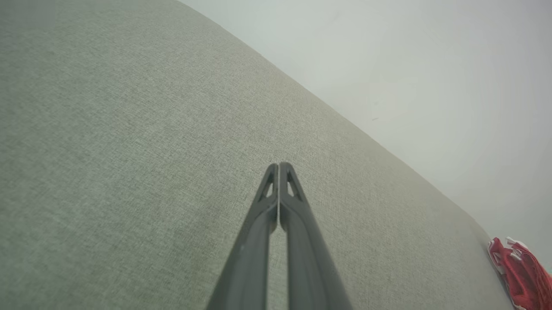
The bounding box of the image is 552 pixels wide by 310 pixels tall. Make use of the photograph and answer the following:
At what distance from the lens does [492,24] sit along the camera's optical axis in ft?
1.489

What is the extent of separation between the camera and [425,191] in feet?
1.454

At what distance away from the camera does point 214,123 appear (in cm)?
22.4

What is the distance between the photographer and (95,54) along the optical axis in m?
0.199

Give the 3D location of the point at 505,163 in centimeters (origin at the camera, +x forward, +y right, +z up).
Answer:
(65.4, 74.5, 0.1)

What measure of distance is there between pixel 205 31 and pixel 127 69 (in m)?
0.205

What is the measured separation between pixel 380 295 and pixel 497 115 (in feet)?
2.275

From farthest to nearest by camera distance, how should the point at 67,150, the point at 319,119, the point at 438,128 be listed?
1. the point at 438,128
2. the point at 319,119
3. the point at 67,150

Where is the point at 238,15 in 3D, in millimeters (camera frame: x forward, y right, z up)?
(555, -105, 400)

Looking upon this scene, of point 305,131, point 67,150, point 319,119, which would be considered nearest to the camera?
point 67,150

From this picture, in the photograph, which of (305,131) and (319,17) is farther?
(319,17)

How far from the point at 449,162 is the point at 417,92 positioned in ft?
0.941

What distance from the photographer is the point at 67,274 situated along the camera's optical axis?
0.110 meters

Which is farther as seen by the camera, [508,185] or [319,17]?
[508,185]

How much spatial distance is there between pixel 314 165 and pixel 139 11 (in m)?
0.340

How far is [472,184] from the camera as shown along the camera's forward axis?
0.722 m

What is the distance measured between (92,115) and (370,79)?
0.625 metres

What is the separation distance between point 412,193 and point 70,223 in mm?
465

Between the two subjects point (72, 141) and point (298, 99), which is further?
point (298, 99)

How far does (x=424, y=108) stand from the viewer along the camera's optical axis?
1.989ft

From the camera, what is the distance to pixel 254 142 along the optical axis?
23.8 cm

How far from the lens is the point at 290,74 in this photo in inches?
24.55

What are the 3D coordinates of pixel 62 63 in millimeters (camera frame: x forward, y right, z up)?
(175, -191, 90)
